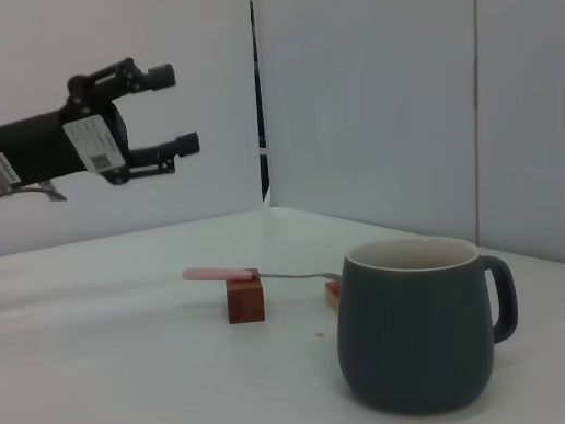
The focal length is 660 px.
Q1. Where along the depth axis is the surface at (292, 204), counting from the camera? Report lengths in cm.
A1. 103.2 cm

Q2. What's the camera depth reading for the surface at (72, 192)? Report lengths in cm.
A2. 90.5 cm

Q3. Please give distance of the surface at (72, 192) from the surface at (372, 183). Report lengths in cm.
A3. 40.6 cm

